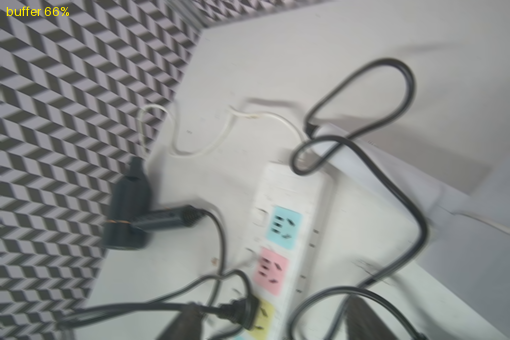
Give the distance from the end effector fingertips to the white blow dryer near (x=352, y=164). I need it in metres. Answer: 0.142 m.
